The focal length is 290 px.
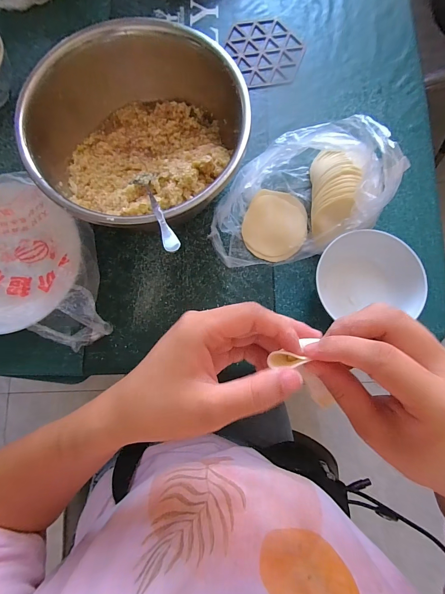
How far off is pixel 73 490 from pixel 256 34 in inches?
25.41

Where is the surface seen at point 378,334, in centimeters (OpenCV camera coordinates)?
(8.7, 2.1, 16.3)

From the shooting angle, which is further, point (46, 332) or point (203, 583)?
point (46, 332)

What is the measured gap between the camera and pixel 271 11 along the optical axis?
1.588 ft

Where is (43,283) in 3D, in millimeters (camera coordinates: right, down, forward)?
(-236, -17, 387)

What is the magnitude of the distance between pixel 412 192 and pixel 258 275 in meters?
0.255

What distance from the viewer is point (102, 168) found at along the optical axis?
1.289 ft

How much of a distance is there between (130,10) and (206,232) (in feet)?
1.361

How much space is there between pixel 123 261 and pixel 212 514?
0.313 metres

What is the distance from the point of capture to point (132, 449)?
0.438m

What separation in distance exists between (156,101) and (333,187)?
283 mm

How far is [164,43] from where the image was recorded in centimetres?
37.7

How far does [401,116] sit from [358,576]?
553 mm

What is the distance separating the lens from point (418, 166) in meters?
0.428

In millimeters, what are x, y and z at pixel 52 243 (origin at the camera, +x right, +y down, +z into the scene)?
(-227, -71, 391)

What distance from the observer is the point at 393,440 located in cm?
16.3

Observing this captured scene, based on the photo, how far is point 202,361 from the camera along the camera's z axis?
0.167 m

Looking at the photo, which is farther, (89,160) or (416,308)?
(89,160)

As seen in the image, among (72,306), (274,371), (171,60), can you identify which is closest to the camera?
(274,371)

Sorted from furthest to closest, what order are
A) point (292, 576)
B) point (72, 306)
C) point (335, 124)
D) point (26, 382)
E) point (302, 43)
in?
point (26, 382)
point (302, 43)
point (72, 306)
point (335, 124)
point (292, 576)

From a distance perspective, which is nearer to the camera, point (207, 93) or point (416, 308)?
point (416, 308)

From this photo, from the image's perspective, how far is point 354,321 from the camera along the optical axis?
17.1cm

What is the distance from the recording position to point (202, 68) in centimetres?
40.8
